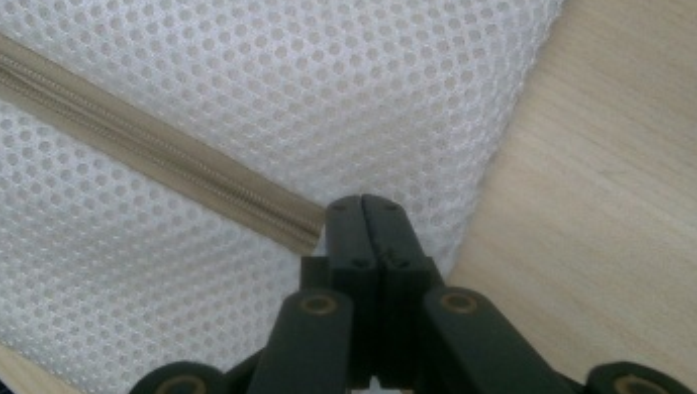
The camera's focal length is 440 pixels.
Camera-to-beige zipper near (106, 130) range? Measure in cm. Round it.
10
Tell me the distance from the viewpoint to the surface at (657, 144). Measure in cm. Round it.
11
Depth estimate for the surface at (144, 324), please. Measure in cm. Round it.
11
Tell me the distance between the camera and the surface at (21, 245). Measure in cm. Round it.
12
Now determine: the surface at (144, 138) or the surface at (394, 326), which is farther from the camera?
surface at (144, 138)
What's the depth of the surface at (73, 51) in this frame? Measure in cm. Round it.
10
